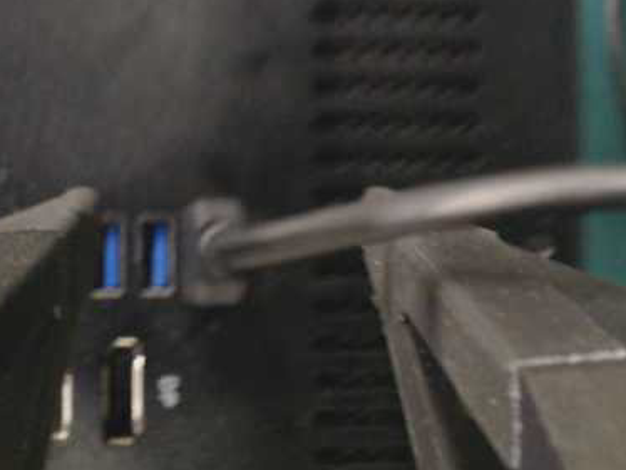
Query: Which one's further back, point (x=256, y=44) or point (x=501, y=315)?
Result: point (x=256, y=44)
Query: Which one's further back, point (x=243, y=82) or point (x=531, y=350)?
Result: point (x=243, y=82)
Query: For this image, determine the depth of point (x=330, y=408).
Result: around 18.4 cm
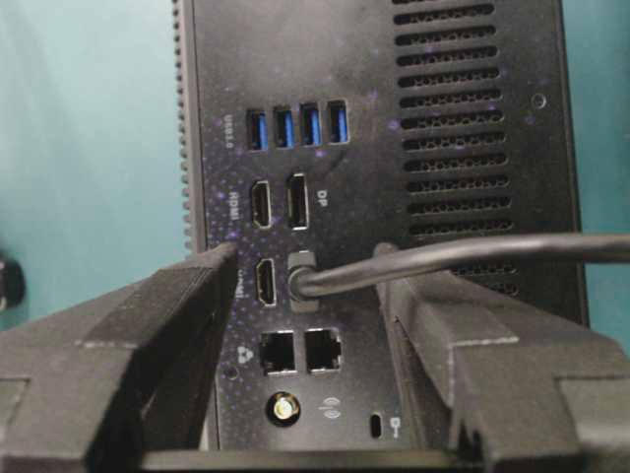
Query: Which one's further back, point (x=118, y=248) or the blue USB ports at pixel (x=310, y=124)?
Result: point (x=118, y=248)
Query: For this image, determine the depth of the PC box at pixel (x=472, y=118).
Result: around 18.8 cm
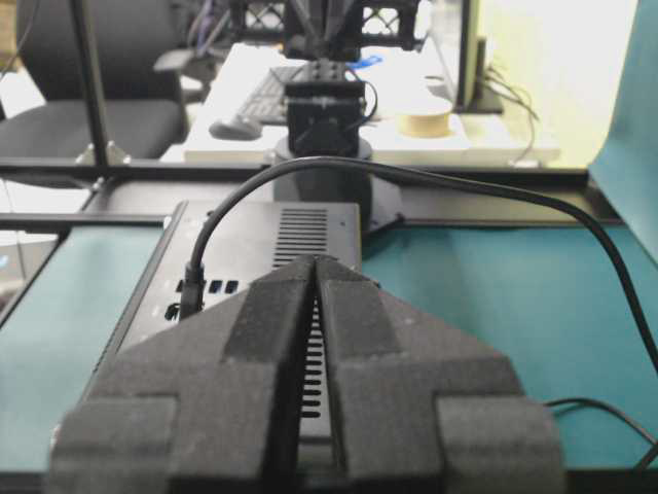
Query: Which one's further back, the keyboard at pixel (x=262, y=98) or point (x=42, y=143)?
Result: point (x=42, y=143)
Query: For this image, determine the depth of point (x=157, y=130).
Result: around 181.7 cm
